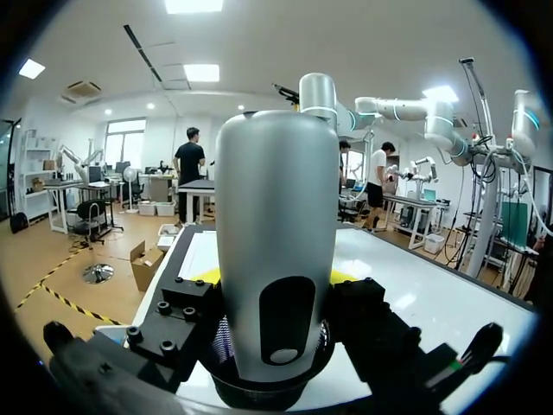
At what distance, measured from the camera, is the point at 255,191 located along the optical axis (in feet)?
0.223

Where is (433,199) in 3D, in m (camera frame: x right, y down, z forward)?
(3.608, -0.062, 3.046)

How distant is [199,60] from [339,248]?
302.9cm

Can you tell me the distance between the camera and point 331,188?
7.6 cm

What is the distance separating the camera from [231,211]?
2.86 inches

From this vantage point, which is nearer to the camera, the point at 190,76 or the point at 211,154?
the point at 190,76

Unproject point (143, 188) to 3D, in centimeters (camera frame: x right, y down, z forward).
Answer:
(-323.6, -33.9, 357.6)

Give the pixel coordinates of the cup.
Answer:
[269,393]

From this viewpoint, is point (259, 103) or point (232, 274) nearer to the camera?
point (232, 274)

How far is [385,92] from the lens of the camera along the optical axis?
7.989ft

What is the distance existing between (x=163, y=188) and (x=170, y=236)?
215.5cm

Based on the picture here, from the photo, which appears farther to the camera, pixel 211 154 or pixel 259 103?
pixel 211 154

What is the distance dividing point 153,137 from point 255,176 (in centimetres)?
574.9

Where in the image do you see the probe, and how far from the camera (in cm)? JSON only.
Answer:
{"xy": [276, 251], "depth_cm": 6.9}

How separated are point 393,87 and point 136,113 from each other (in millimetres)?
6083

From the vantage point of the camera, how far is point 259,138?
0.216 feet

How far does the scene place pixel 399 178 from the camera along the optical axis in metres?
5.183

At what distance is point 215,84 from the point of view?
2.868 metres

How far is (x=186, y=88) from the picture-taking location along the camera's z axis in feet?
9.435
